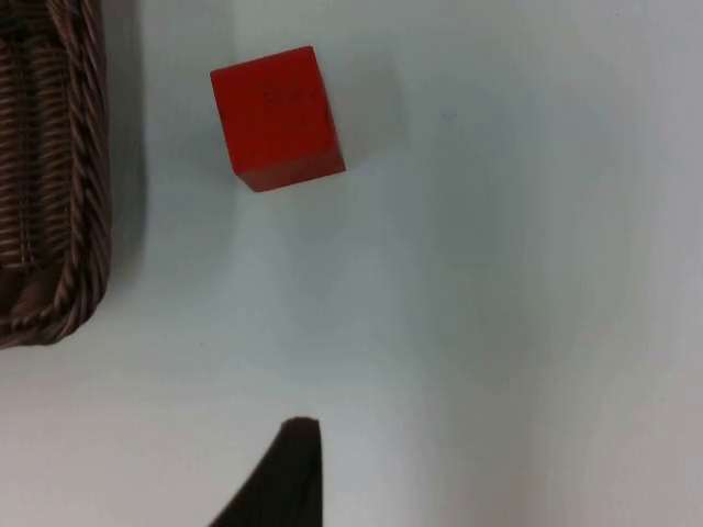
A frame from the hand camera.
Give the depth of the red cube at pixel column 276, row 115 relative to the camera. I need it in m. Around 0.303 m
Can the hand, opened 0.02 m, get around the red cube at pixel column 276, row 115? No
